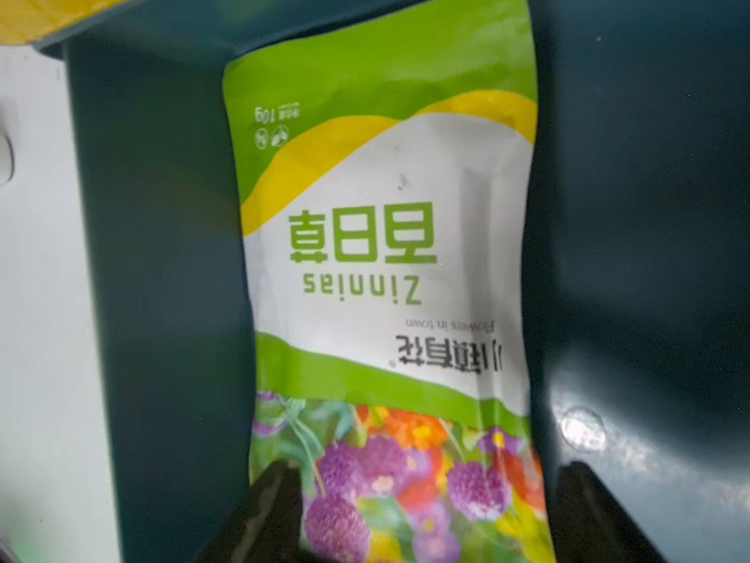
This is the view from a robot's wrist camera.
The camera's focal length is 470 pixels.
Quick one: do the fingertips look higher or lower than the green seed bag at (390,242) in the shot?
lower
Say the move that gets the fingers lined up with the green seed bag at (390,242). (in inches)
left 0.4 inches; up 0.7 inches
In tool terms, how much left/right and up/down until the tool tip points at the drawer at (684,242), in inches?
right 2.6 inches; up 1.2 inches
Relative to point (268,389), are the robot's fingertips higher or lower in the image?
lower
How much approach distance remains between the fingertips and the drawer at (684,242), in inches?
1.6 inches
